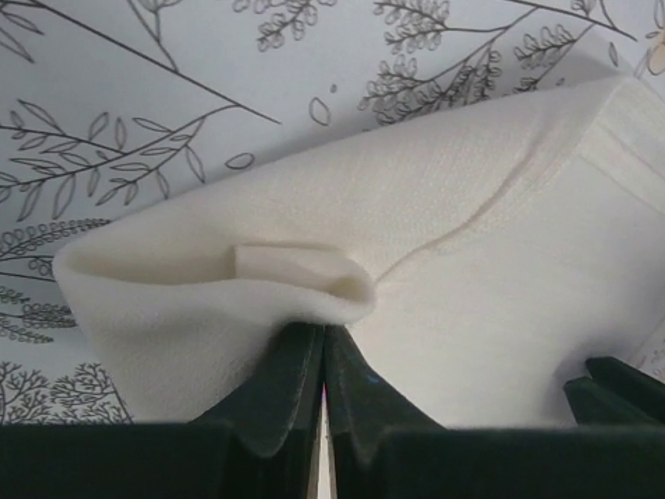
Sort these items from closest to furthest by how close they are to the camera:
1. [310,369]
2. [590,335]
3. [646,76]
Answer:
[310,369] → [646,76] → [590,335]

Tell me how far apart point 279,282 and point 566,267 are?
11.2 centimetres

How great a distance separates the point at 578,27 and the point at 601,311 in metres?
0.126

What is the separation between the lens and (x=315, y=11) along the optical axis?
0.110 meters

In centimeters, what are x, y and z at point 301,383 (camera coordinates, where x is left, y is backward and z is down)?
(0.5, -9.7, 2.4)

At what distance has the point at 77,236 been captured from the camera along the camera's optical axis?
11.6 cm

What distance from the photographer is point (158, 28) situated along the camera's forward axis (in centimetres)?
10.1

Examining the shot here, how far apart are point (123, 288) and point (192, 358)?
25 mm

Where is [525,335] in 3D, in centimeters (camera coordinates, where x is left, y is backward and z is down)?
(-7.4, -21.0, 3.3)

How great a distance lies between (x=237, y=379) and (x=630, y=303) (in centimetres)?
17.4

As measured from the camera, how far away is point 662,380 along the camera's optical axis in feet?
0.954

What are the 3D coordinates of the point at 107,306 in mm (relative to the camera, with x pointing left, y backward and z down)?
(51, -124, 13)

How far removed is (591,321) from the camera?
0.731ft

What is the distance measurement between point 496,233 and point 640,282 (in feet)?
0.310

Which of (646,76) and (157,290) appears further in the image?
(646,76)

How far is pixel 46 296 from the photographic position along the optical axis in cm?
12.1

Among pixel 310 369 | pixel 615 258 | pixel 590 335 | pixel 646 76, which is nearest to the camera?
pixel 310 369

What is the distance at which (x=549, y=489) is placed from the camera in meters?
0.031

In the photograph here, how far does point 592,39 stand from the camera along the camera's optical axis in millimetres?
142

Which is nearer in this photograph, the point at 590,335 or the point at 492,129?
the point at 492,129

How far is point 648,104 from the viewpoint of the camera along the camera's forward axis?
16.3 centimetres

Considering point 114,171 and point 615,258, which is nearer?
point 114,171

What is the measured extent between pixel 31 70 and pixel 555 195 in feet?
0.469
